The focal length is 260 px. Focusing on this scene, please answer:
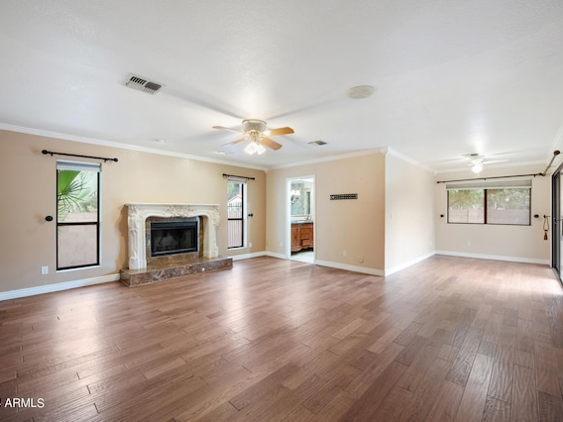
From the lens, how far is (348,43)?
1968 millimetres

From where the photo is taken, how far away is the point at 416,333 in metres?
2.82

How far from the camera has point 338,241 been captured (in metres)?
6.02

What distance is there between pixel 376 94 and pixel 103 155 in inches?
188

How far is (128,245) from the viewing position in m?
5.22

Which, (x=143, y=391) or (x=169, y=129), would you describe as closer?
(x=143, y=391)

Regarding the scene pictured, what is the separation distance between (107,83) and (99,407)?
110 inches

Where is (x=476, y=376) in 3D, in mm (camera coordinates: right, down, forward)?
(1561, 1326, 2061)

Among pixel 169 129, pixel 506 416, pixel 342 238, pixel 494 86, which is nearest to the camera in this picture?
pixel 506 416

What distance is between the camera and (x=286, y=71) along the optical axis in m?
2.39

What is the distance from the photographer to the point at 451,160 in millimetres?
6395

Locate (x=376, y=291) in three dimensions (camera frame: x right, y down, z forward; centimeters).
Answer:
(156, 132, 429)

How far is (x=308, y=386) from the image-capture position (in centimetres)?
198

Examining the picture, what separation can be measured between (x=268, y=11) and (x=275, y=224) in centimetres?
606

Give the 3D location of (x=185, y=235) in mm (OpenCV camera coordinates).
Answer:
(-2187, 556, 6173)

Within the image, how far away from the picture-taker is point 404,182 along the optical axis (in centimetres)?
607

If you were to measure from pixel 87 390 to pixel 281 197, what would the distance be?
5.79m

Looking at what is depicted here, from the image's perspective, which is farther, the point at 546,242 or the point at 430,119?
the point at 546,242

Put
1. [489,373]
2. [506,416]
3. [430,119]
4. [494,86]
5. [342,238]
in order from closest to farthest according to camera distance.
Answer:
1. [506,416]
2. [489,373]
3. [494,86]
4. [430,119]
5. [342,238]

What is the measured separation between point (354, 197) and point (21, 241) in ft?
19.1

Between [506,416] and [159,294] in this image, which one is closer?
[506,416]

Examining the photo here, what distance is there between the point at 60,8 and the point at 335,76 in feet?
6.69

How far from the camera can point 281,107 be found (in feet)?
10.5
